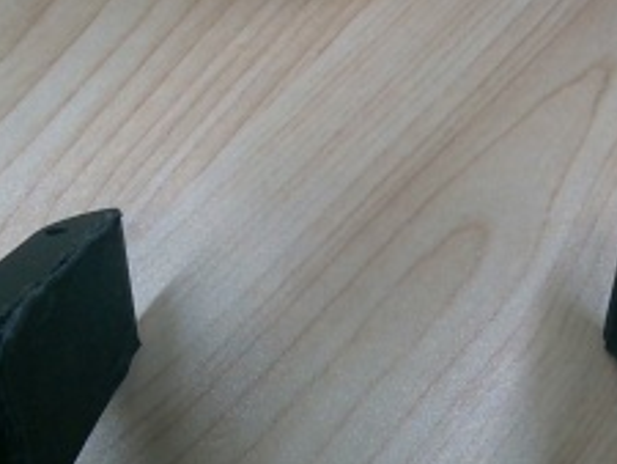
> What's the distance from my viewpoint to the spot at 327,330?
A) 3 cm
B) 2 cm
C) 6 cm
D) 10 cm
D
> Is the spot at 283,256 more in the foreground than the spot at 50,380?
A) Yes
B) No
B
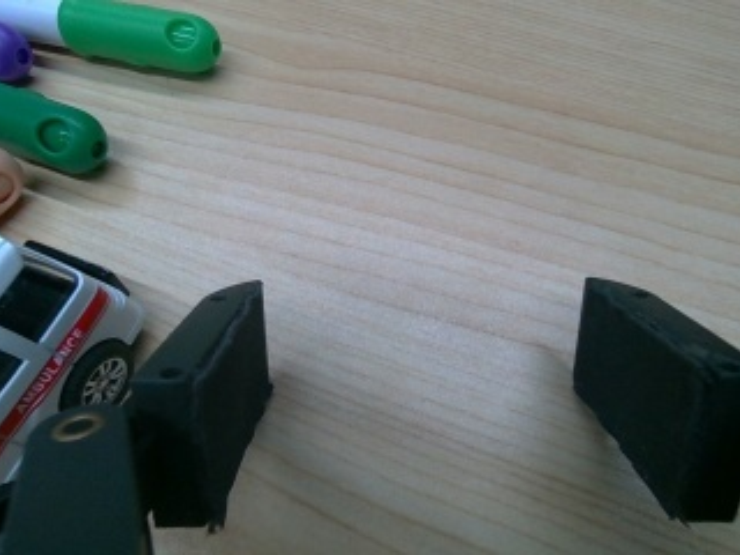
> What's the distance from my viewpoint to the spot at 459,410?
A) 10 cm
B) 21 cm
A
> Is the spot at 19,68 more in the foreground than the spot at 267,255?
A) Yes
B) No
B
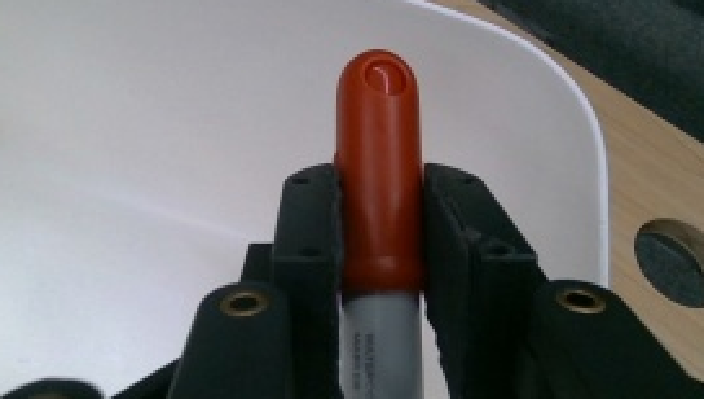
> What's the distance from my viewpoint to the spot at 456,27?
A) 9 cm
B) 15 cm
B
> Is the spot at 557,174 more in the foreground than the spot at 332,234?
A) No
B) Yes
A
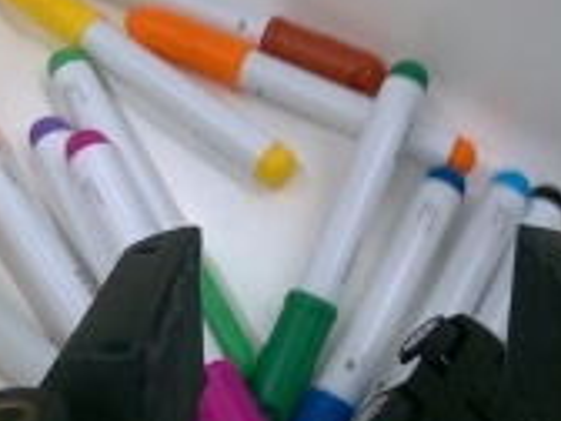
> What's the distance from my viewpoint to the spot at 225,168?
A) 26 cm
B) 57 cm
A
